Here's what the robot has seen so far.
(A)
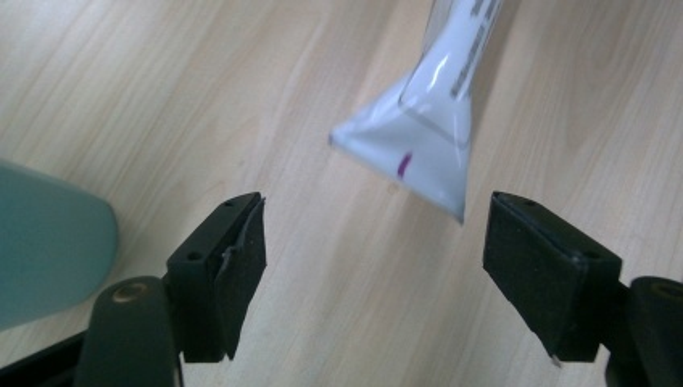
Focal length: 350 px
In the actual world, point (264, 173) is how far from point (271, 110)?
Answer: About 3.7 cm
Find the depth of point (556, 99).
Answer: About 19.6 cm
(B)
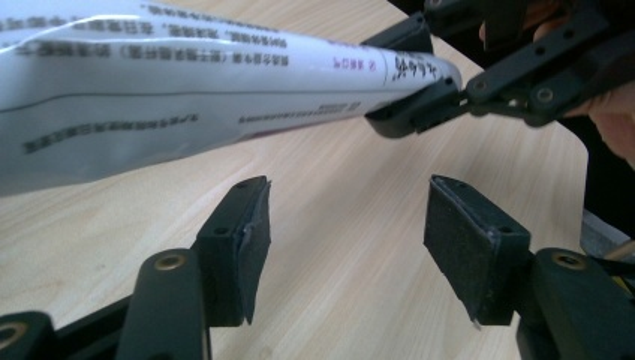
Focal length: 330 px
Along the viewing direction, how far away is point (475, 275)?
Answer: About 7.5 cm
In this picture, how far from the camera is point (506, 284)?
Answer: About 7.1 cm
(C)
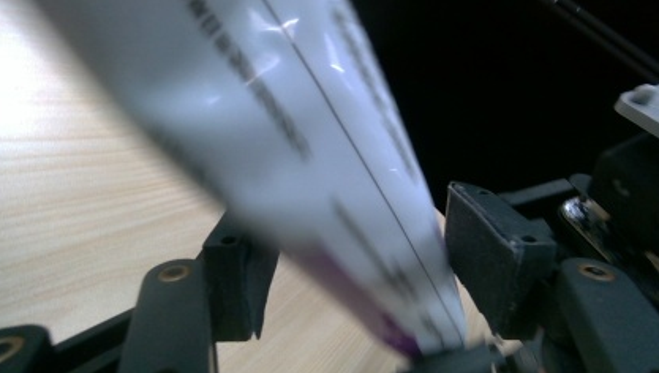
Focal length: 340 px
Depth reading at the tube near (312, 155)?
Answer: About 7.1 cm
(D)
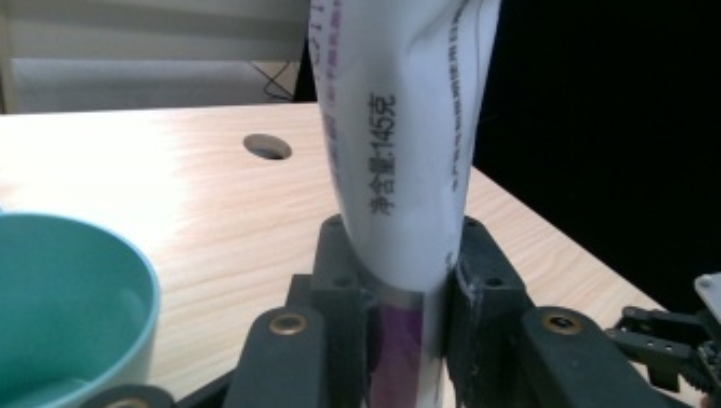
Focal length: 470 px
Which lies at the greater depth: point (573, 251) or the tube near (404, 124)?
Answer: Point (573, 251)
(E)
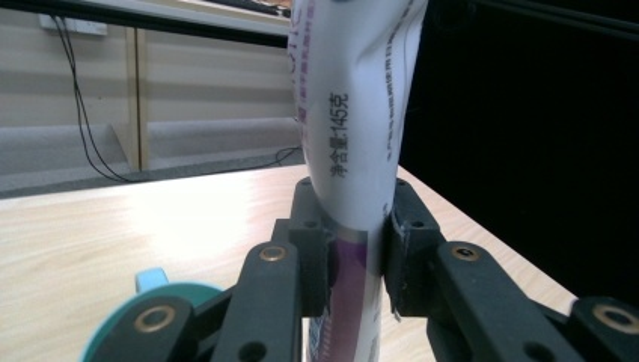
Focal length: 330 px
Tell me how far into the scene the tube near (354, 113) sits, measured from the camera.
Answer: About 6.9 cm
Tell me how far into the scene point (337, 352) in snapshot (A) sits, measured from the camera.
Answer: About 17.8 cm
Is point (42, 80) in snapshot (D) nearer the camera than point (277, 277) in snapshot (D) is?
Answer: No
